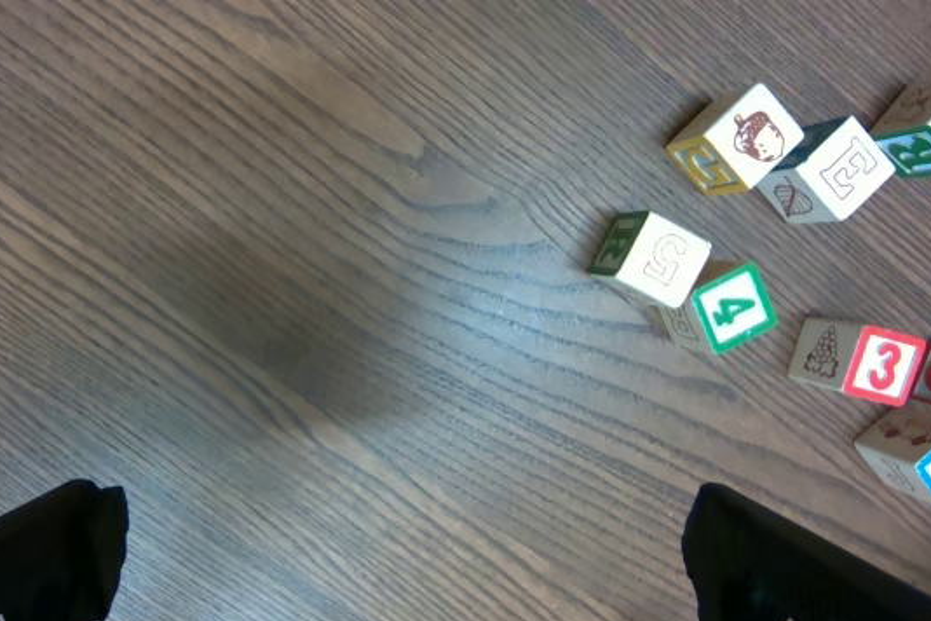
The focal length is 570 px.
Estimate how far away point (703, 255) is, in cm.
22.6
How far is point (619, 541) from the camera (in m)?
0.27
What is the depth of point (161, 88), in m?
0.24
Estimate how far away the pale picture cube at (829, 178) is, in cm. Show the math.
Physical size ≈ 3.4 cm
Endpoints: (798, 147), (858, 207)
Size in the image = √((858 − 798)² + (207 − 147)²) = 85 px
Depth = focal length × physical size ÷ size in the image = 570 × 3.4 ÷ 85 = 22.8 cm
